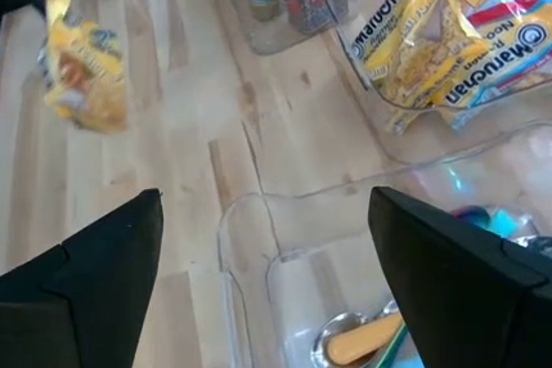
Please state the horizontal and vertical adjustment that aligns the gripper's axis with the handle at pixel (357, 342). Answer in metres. It's 0.080 metres to the right and 0.196 metres down in the gripper's frame.
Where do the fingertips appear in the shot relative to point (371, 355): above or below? The fingertips appear above point (371, 355) in the shot.
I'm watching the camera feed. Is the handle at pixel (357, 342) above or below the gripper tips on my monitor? The handle at pixel (357, 342) appears below the gripper tips in the photo.
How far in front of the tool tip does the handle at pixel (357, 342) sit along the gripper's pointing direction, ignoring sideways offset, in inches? Around 5.6 inches forward.
